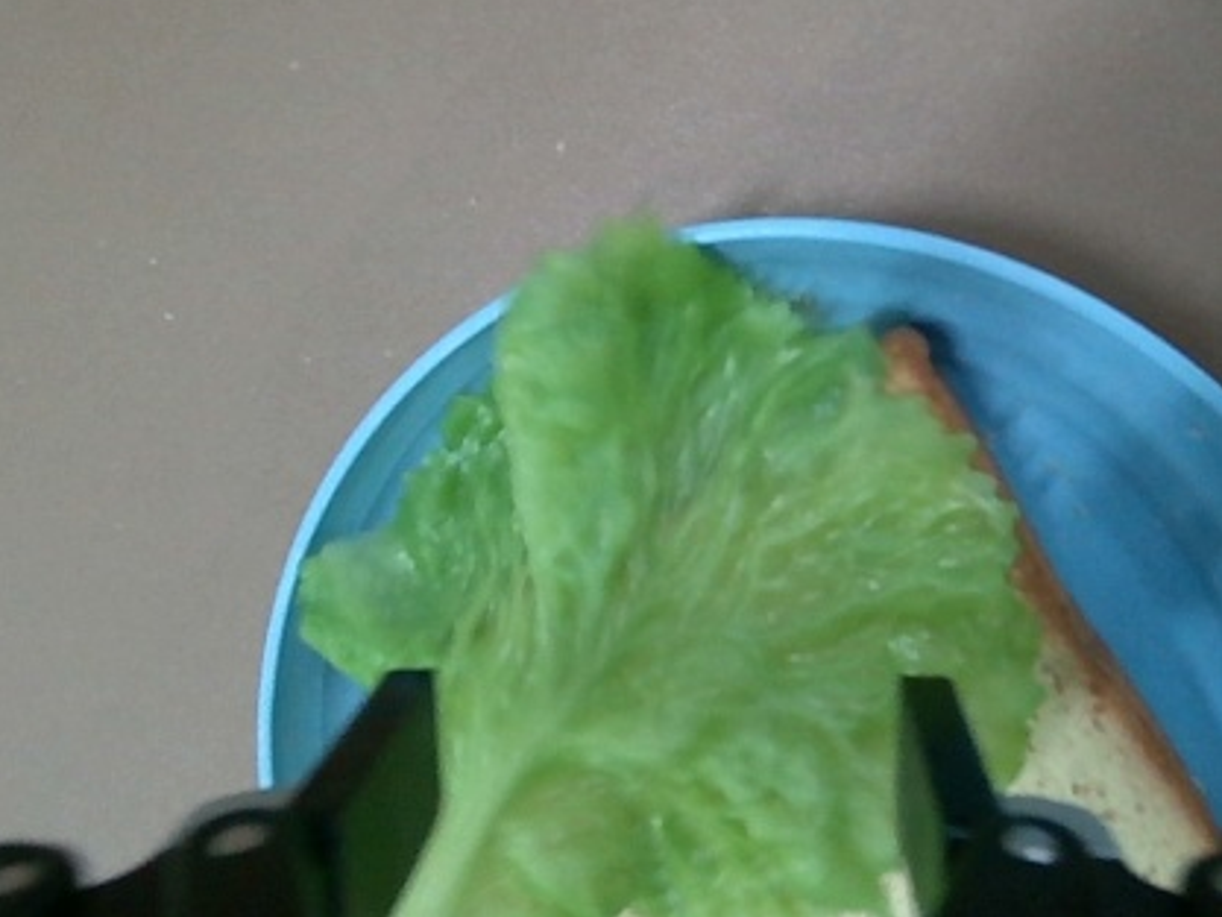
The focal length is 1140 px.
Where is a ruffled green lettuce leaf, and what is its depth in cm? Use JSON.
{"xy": [690, 549], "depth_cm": 18.5}
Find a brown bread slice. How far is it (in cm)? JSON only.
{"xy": [1097, 754], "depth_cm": 18.3}
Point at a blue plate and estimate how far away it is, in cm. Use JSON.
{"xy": [1211, 517], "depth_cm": 18.4}
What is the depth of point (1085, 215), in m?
0.20
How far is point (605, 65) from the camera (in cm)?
21.7
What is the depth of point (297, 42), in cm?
23.0
